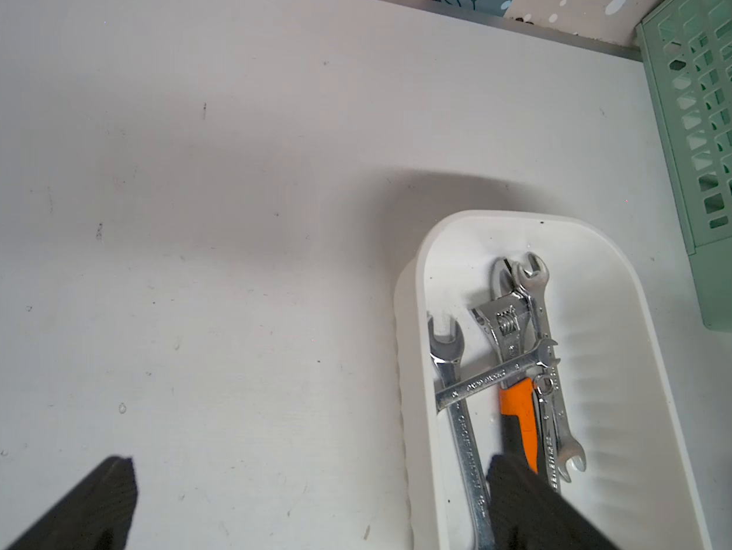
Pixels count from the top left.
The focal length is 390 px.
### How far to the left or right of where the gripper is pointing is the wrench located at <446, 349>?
About 10cm to the right.

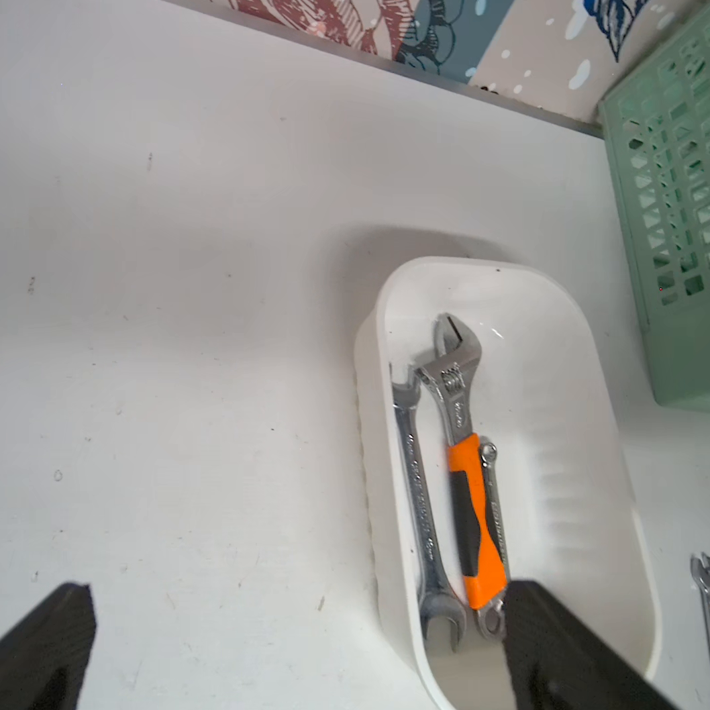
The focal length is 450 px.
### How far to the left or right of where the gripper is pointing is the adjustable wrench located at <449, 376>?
About 11cm to the right.

